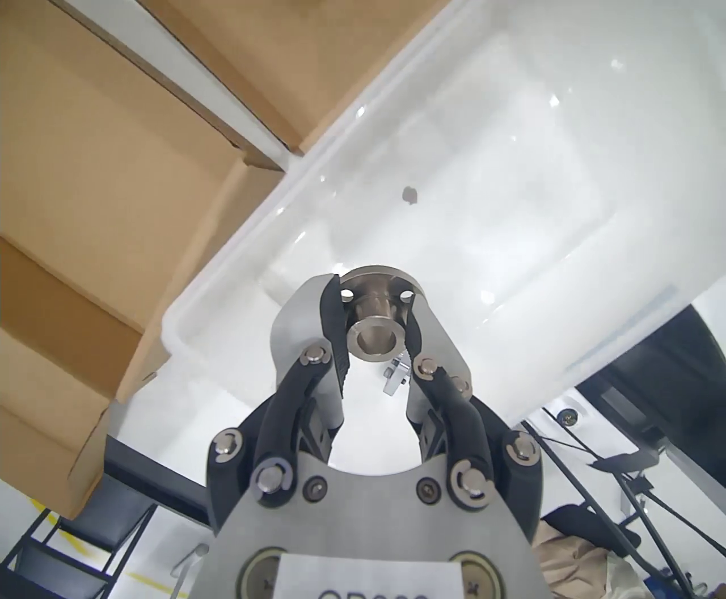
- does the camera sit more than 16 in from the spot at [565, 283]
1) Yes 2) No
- 2
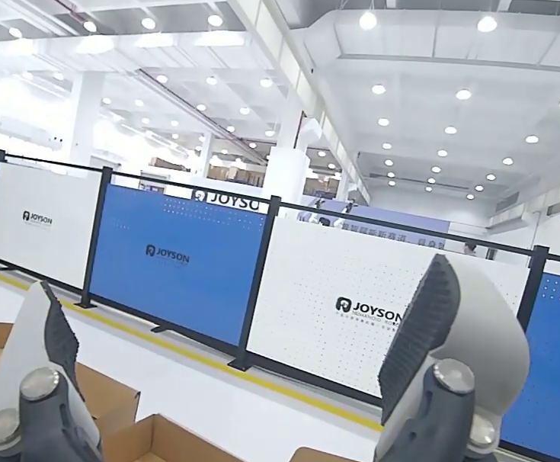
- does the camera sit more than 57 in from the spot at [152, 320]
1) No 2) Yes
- 2
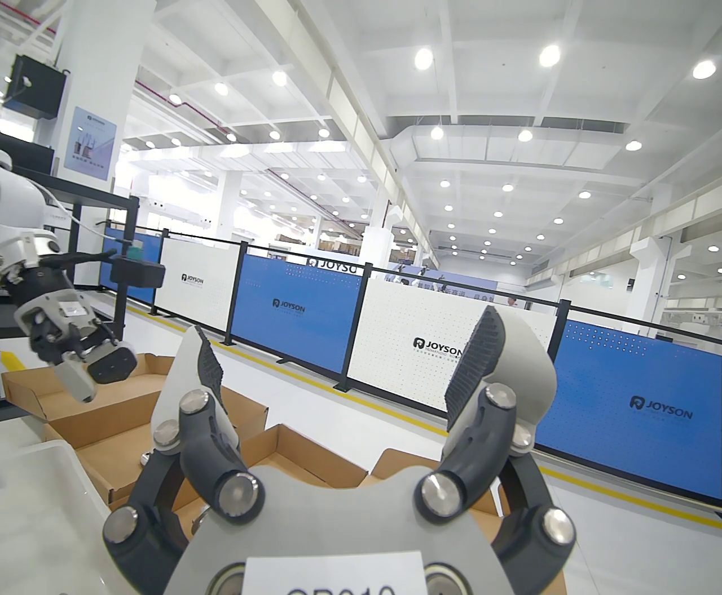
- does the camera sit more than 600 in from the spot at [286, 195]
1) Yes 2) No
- 2
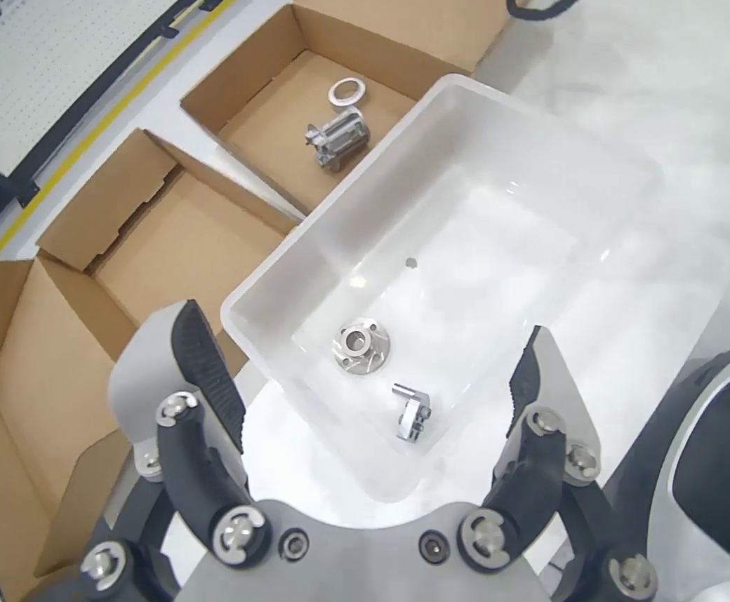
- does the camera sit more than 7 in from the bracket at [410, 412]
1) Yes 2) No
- 1
